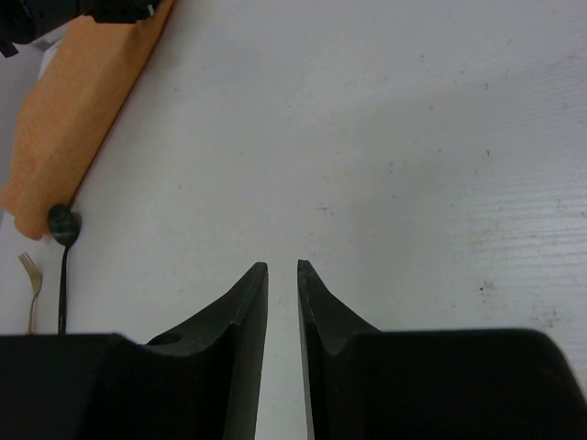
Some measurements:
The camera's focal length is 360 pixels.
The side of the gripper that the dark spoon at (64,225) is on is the left.
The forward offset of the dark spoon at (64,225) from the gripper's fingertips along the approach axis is 201 mm.
